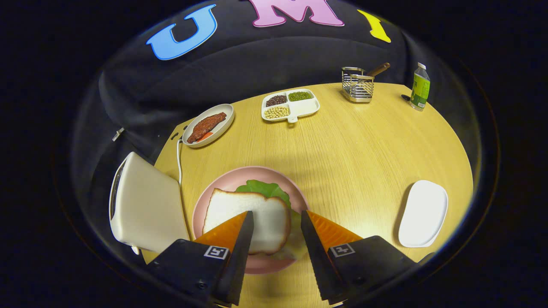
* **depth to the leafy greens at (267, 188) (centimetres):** 20.6
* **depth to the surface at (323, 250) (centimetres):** 7.0
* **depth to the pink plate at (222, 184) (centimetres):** 23.5
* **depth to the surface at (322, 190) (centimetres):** 20.9
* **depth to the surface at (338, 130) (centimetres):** 27.7
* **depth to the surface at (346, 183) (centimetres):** 20.5
